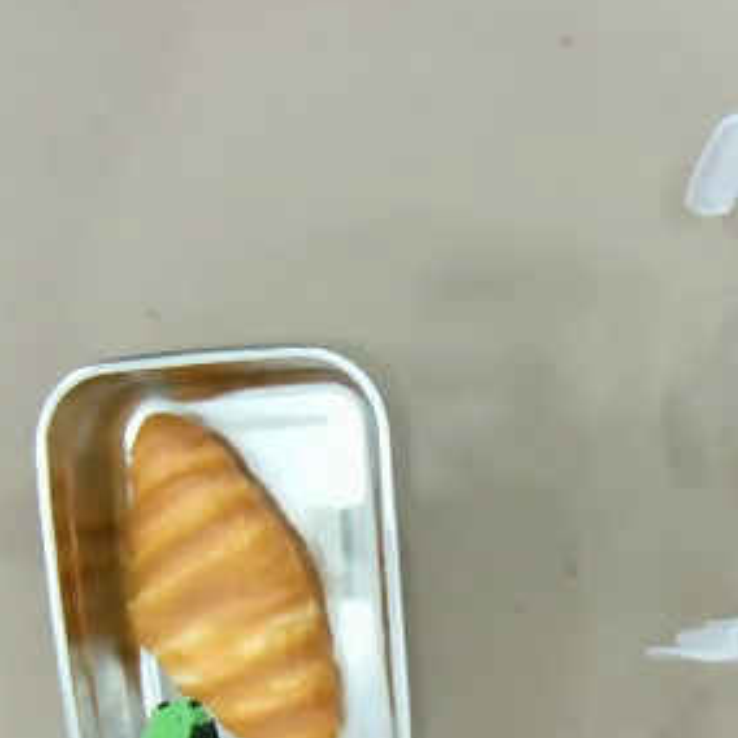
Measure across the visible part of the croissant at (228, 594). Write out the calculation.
Real size ~ 6.9 cm
Edges: (151, 653), (299, 542)
Size in the image = sqrt((299 - 151)**2 + (653 - 542)**2) = 185 px
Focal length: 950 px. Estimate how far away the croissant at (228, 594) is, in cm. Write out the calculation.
Distance from the camera = focal length * real size / size in the image = 950 * 6.9 / 185 = 35.4 cm
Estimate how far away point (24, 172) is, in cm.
35.5
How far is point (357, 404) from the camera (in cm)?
36.1
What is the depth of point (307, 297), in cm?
35.9
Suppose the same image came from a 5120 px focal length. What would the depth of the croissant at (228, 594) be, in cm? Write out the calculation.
Distance from the camera = focal length * real size / size in the image = 5120 * 6.9 / 185 = 191.0 cm
